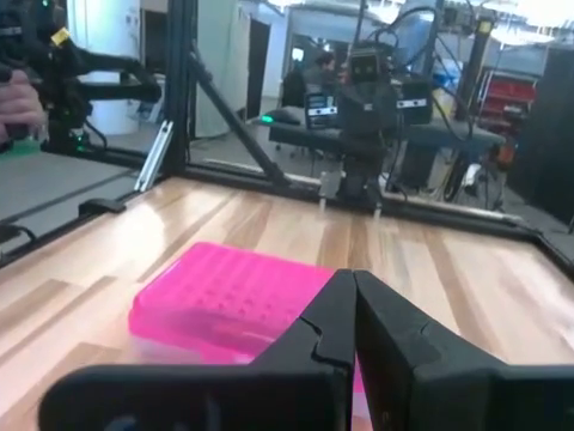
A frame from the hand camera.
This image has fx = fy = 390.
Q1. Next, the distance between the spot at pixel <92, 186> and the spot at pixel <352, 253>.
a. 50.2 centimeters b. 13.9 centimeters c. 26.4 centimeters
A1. a

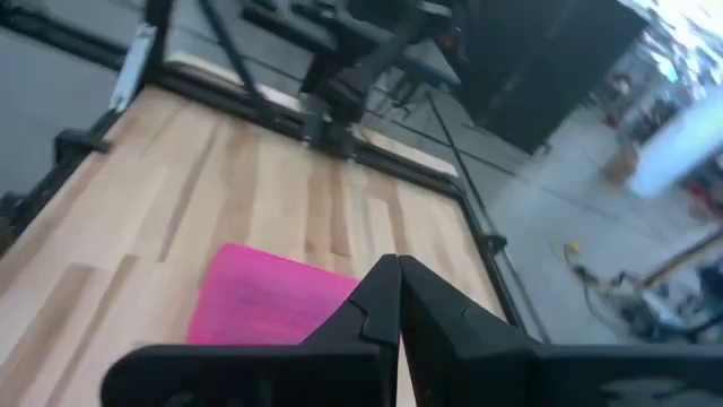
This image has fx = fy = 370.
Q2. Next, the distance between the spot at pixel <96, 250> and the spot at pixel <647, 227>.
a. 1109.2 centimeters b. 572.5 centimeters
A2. b

